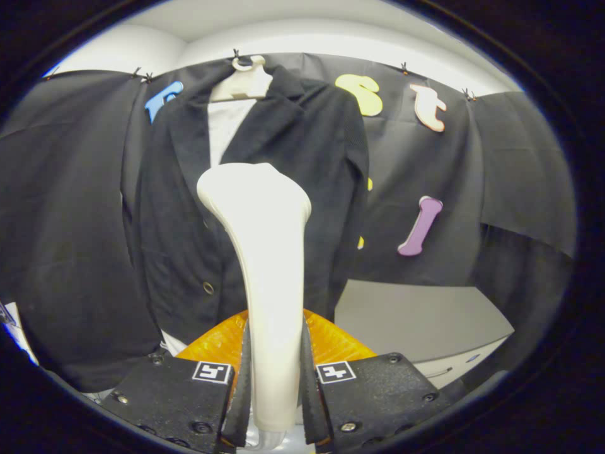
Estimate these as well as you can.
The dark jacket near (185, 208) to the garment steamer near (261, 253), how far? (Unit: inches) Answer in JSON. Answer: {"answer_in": 8.9}
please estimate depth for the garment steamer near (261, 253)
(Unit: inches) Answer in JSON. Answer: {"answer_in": 4.8}
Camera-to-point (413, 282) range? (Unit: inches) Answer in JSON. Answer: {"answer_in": 33.5}
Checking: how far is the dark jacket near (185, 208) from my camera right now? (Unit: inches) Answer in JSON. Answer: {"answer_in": 10.9}
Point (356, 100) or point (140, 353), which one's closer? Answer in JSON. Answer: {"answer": "point (356, 100)"}
